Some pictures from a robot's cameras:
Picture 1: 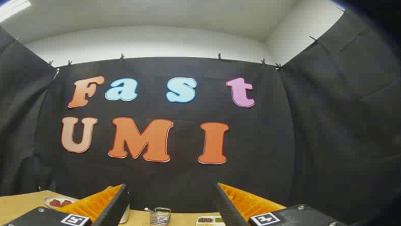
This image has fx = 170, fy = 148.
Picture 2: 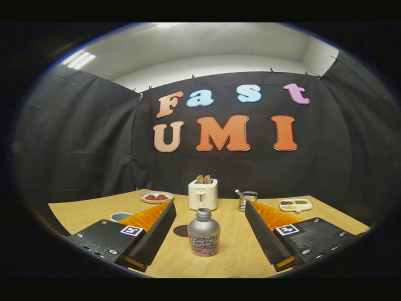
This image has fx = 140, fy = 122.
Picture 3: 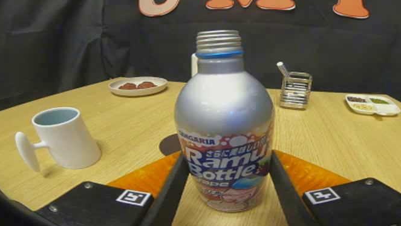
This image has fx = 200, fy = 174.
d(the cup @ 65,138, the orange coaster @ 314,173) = 27.8cm
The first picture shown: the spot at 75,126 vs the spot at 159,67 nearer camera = The spot at 75,126
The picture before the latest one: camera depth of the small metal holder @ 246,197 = 54.4cm
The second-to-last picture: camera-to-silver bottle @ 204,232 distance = 23.3cm
